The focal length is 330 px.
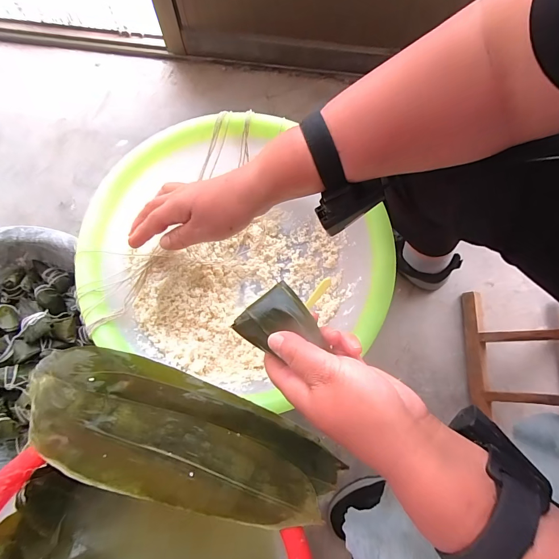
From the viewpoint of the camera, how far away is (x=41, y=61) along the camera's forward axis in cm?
81.0

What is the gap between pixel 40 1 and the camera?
779 mm

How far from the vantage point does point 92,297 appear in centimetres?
36.7

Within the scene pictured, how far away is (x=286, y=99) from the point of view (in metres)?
0.85

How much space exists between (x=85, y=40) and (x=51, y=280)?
2.035 ft

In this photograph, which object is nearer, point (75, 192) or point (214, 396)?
point (214, 396)

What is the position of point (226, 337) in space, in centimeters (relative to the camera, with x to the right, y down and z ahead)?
(-7.2, 8.0, 44.9)

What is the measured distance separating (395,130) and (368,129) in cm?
2.1

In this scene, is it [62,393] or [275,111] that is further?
[275,111]

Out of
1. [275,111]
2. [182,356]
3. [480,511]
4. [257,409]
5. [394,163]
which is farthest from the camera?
[275,111]

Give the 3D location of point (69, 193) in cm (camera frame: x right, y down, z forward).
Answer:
(-48.1, -19.7, 75.1)

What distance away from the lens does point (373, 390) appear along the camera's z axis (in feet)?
0.69

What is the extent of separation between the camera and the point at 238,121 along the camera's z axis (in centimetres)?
42.0

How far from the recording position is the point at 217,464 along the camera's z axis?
13.05 inches

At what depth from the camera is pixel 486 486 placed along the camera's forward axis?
19.6 centimetres

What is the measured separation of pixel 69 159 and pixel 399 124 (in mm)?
792

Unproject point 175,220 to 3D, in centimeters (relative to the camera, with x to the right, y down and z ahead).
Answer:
(-10.2, -5.9, 32.4)

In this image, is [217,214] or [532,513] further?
[217,214]

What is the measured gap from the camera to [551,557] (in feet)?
0.57

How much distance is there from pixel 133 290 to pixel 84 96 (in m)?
0.68

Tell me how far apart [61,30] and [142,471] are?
3.360ft

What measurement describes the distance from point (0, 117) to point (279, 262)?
797mm

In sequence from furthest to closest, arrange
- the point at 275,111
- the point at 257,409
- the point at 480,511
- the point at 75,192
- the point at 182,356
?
the point at 275,111 > the point at 75,192 > the point at 182,356 > the point at 257,409 > the point at 480,511
